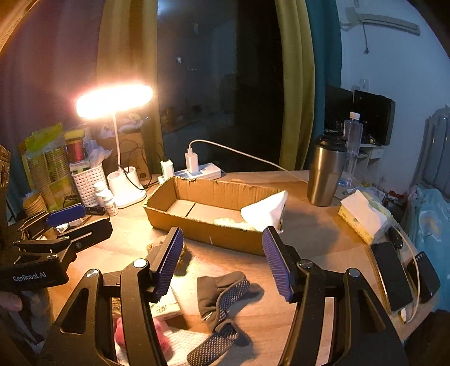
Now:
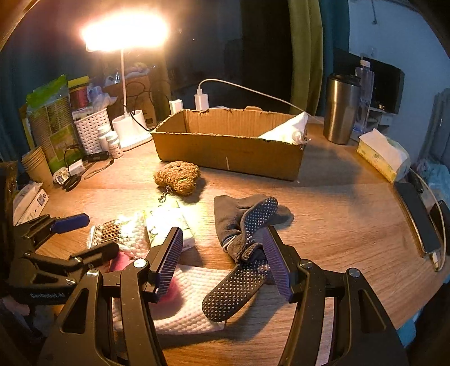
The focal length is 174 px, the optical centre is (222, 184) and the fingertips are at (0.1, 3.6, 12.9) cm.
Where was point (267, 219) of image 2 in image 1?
[239, 296]
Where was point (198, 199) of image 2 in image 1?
[185, 273]
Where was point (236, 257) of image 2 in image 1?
[212, 329]
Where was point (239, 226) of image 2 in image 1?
[215, 304]
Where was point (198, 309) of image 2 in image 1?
[184, 360]
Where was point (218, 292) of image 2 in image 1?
[198, 351]
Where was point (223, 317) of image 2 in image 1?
[204, 365]
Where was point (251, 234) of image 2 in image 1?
[224, 311]
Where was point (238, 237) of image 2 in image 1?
[213, 313]
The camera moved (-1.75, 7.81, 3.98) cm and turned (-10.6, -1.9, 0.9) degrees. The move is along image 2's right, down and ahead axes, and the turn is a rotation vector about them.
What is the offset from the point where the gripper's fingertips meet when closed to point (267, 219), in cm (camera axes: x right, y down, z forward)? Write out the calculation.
In image 1: (239, 296)
Lens distortion: too large to triangulate
Depth by eye ~ 19.4 cm
Right of the camera ~ 5.2 cm
Down from the camera ~ 4.1 cm
Offset = (right, down, depth) - fingertips = (5.2, 4.1, 19.4) - (0.1, 3.6, 12.9) = (5.1, 0.5, 6.5) cm
Between the fingers? no
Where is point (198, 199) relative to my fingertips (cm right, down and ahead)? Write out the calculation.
In image 1: (185, 273)
Lens distortion: too large to triangulate
Depth by eye ~ 24.5 cm
Right of the camera = (x - centre x) * depth / focal length = (198 - 222) * 24.5 / 174 = -3.4 cm
Down from the camera = (y - centre y) * depth / focal length = (199 - 184) * 24.5 / 174 = 2.1 cm
Offset = (right, down, depth) - fingertips = (-3.4, 2.1, 24.5) - (0.1, 3.6, 12.9) = (-3.5, -1.5, 11.6) cm
Between the fingers? no
